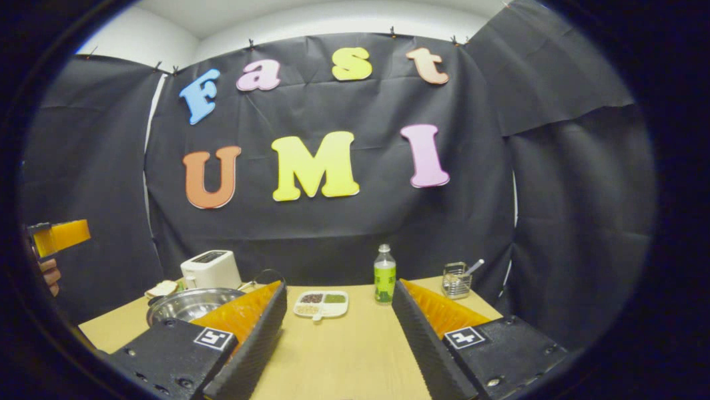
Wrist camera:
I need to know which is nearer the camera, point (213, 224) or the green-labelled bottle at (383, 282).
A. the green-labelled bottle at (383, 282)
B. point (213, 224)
A

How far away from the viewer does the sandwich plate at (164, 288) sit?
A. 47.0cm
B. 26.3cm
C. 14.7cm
A

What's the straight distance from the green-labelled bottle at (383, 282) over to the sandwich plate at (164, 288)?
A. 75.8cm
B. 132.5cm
A

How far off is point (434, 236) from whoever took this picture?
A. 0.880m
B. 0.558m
A

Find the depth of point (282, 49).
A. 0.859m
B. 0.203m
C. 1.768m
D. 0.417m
A

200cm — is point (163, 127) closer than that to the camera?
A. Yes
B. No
A

